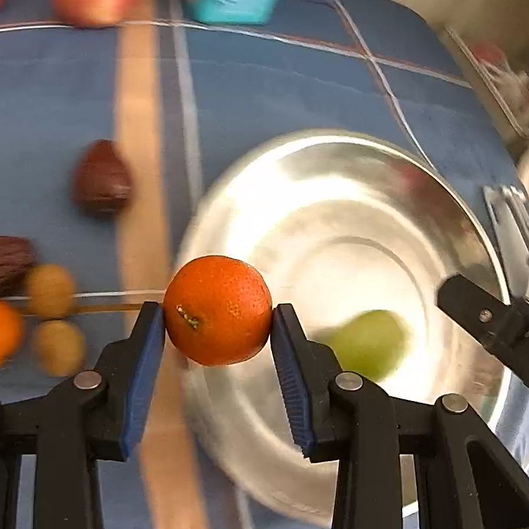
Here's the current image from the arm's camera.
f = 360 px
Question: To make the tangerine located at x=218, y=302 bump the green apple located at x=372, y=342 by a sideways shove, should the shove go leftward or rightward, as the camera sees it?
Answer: rightward

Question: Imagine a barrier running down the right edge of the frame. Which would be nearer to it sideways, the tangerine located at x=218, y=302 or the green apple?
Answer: the green apple

